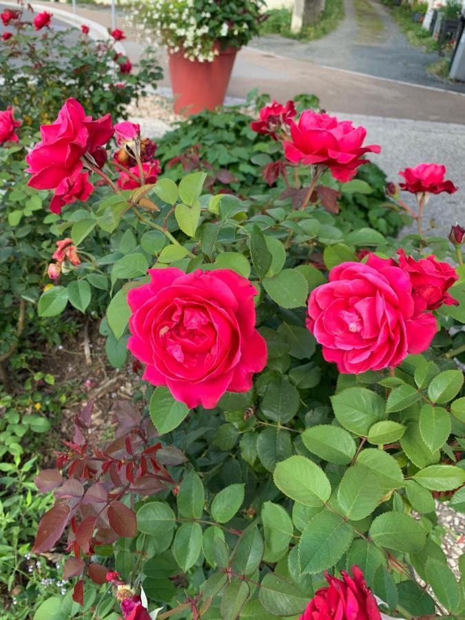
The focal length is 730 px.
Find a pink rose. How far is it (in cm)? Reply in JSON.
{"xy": [196, 333], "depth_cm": 52.8}
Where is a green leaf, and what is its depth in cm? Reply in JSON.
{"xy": [324, 541], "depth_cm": 50.8}
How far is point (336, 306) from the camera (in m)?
0.545
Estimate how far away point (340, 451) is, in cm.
56.9
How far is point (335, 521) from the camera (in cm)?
52.0
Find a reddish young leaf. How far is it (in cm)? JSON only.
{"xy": [51, 528], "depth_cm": 61.3}
